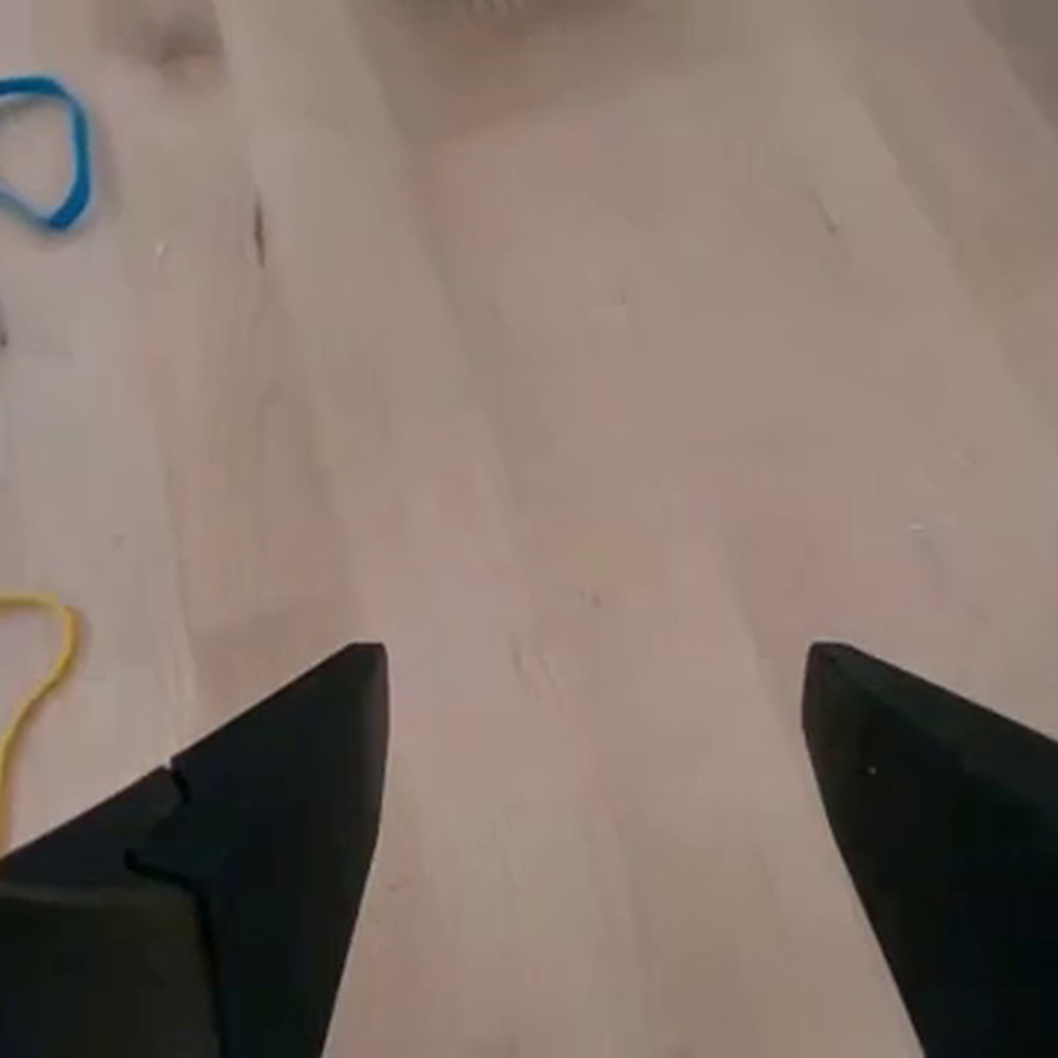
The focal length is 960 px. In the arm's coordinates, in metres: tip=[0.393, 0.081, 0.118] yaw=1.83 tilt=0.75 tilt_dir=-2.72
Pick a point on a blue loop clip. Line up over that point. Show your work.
Blue loop clip: pixel (36, 86)
Spot straight below the gripper: (645, 799)
Error right in the image: about -0.202 m
Error up in the image: about 0.245 m
Image right, in the arm's axes = (cos(yaw), sin(yaw)) = (cos(1.83), sin(1.83)) = (-0.256, 0.967)
Image up, in the arm's axes = (-sin(yaw), cos(yaw)) = (-0.967, -0.256)
Move = error right * image right + error up * image up = -0.202 * (-0.256, 0.967) + 0.245 * (-0.967, -0.256) = (-0.185, -0.258) m
Target = tip + move = (0.393, 0.081) + (-0.185, -0.258) = (0.208, -0.177) m
Distance to move = sqrt((-0.185)^2 + (-0.258)^2) = 0.317 m
Lined up to begin with (within 0.02 m)? 0.317 >= 0.02, so no
